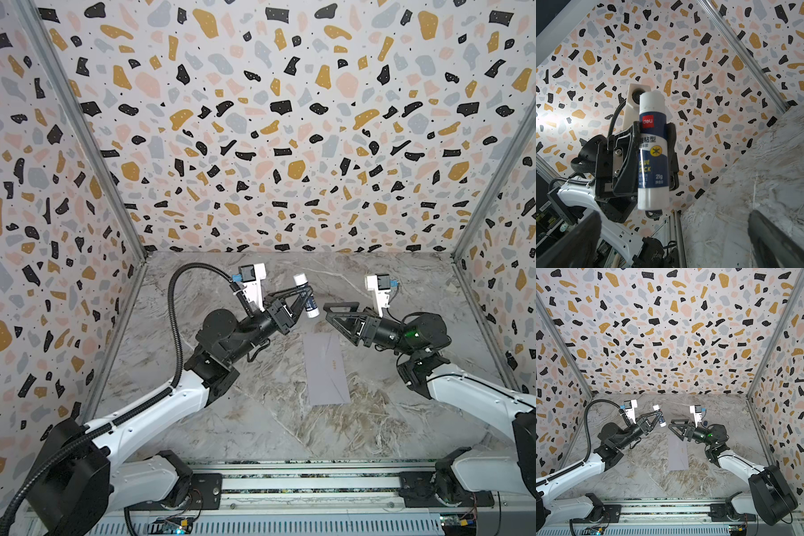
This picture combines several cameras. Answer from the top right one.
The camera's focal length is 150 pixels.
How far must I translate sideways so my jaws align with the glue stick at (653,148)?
Left 16 millimeters

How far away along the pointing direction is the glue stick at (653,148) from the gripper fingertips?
39 millimeters

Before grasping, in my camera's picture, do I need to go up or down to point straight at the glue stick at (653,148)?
Up

